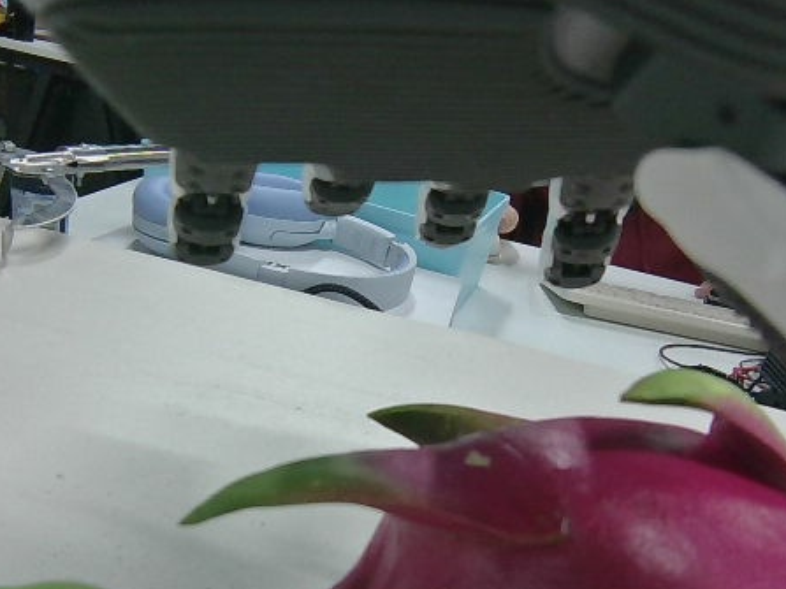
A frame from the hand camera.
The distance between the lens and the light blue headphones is 0.642 m.
